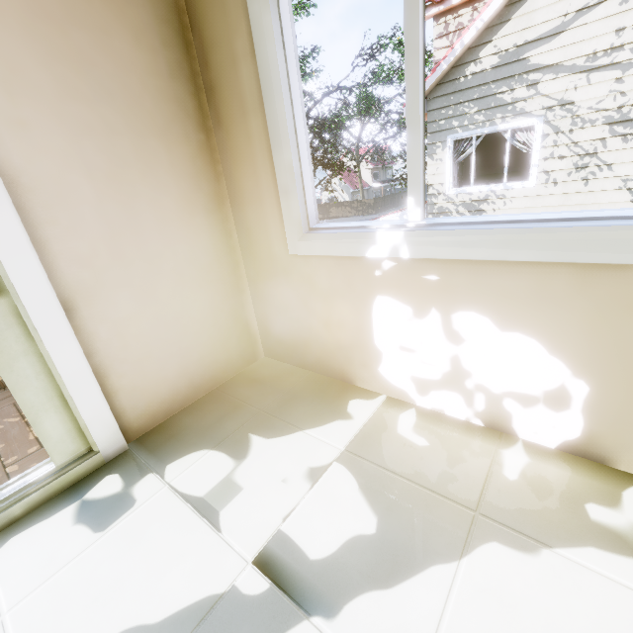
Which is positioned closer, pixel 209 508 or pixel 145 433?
pixel 209 508

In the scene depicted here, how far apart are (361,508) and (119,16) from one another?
2048 mm

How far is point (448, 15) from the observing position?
7449mm

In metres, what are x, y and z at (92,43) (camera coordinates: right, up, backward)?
(-0.84, 1.03, -1.19)

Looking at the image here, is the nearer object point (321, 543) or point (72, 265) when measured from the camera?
point (321, 543)

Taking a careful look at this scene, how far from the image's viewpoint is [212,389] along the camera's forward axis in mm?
1828

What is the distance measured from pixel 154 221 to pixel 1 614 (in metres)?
1.41

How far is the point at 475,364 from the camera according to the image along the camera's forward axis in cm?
123

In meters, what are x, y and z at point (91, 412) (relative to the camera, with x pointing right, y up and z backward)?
(-0.95, -0.41, -1.33)

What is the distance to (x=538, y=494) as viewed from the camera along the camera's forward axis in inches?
40.1

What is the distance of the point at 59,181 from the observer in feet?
3.84

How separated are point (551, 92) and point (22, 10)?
8828 millimetres

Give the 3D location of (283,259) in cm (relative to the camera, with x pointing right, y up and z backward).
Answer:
(-17, 30, -166)

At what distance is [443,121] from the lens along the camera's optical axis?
7.93 m

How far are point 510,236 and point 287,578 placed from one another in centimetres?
121

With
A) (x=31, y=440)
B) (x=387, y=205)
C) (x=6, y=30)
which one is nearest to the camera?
(x=6, y=30)

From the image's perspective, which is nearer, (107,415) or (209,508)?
(209,508)

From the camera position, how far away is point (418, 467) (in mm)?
1170

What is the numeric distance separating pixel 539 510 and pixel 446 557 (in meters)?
0.34

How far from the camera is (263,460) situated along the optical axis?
1299 mm

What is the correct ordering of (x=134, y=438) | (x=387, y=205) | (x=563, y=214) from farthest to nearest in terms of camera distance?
(x=387, y=205), (x=134, y=438), (x=563, y=214)

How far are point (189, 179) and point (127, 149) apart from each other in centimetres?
28

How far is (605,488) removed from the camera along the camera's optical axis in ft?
3.30
